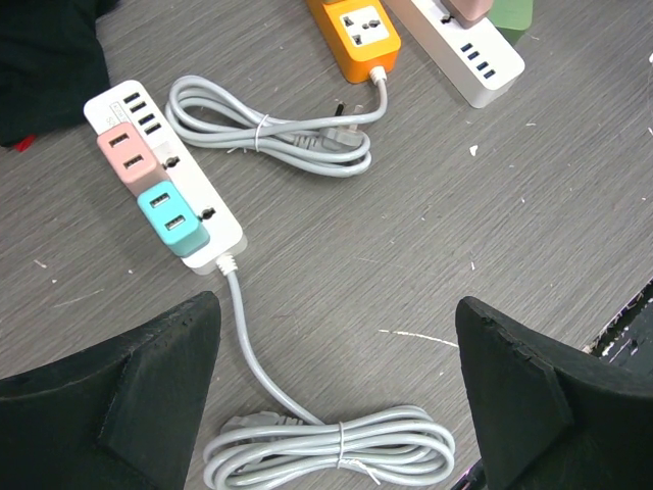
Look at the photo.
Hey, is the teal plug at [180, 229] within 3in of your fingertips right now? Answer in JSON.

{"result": false}

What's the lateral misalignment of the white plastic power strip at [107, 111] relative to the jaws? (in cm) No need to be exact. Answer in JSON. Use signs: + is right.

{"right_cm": -18}

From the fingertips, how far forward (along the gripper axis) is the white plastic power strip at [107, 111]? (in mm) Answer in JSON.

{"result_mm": 212}

